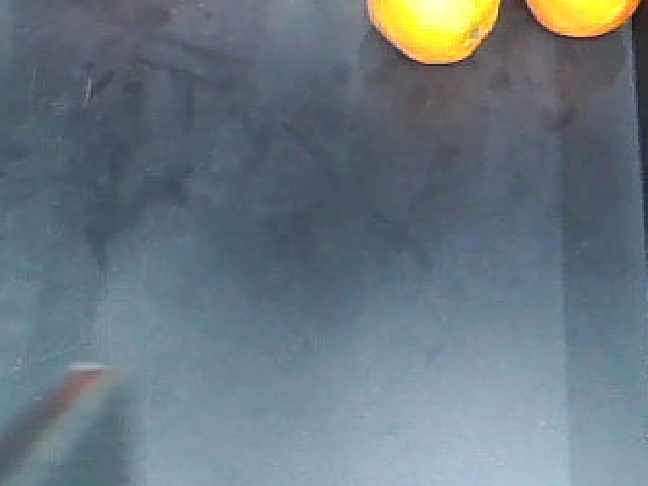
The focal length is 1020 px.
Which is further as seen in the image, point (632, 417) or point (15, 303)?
point (15, 303)

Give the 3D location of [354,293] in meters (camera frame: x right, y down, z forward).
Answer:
(0.017, 0.026, 0.535)

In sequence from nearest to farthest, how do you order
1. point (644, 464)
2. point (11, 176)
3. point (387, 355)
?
point (644, 464) < point (387, 355) < point (11, 176)

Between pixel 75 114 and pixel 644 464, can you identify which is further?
pixel 75 114

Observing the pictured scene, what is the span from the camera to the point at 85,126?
1.912 feet

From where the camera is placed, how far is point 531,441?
19.74 inches

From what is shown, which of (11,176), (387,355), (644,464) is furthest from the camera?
(11,176)

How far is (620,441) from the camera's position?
422mm

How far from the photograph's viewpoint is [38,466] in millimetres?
98

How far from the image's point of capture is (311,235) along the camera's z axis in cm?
54.9

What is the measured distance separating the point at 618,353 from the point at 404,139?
16.5 centimetres

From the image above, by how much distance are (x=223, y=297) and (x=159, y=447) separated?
11.7 centimetres

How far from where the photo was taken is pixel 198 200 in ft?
1.838

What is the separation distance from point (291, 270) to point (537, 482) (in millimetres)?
164

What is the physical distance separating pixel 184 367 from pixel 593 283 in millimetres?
215

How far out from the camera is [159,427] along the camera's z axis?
437mm

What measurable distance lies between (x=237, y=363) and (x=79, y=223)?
11.7 centimetres

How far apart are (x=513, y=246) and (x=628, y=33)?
15.5 centimetres

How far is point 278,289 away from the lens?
1.764 ft

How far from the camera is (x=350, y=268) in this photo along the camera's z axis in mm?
541

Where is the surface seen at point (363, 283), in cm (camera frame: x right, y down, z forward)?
(2.1, 2.1, 53.8)

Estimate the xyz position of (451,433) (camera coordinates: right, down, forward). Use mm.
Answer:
(63, 94, 505)

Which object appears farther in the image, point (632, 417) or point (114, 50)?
point (114, 50)
